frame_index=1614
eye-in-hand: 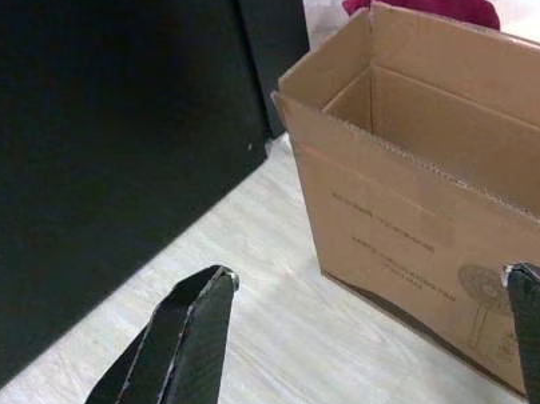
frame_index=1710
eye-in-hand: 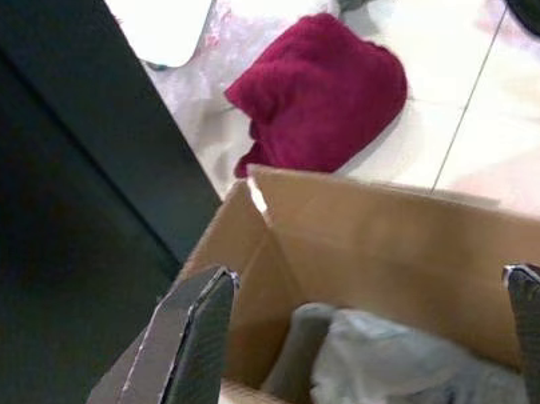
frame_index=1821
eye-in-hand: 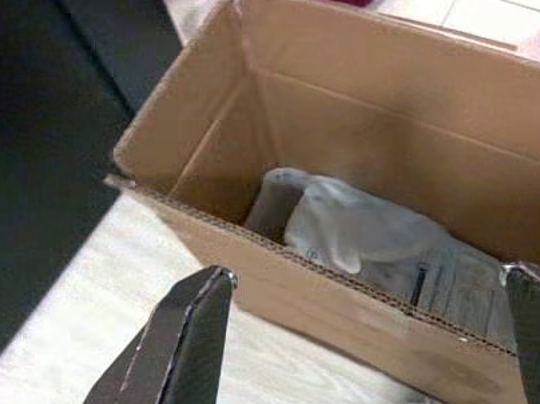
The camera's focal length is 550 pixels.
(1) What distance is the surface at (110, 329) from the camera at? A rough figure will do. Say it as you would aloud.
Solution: twenty-nine inches
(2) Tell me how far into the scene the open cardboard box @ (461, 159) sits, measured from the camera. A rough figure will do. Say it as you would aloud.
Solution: nineteen inches
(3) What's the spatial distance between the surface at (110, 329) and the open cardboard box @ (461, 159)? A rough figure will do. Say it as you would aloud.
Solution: twenty inches
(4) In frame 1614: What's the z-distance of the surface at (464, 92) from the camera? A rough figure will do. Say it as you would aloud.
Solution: twenty-five inches
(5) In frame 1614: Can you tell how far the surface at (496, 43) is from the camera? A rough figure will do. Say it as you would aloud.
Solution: twenty-two inches
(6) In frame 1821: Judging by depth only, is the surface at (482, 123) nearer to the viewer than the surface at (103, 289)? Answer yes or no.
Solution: yes
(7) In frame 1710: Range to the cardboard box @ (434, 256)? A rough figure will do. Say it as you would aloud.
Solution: nineteen inches
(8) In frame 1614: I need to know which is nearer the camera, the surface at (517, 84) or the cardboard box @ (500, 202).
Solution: the cardboard box @ (500, 202)
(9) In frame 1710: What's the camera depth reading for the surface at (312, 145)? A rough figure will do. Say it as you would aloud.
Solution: thirty-seven inches
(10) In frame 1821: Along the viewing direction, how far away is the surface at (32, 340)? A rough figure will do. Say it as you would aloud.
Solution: twenty-nine inches
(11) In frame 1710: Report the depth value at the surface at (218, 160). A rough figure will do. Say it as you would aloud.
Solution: forty-one inches
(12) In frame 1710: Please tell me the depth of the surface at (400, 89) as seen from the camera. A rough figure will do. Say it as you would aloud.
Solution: thirty-nine inches
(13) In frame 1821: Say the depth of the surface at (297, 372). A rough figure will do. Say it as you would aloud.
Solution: twenty-six inches
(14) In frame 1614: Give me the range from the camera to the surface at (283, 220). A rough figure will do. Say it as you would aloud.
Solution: thirty-seven inches
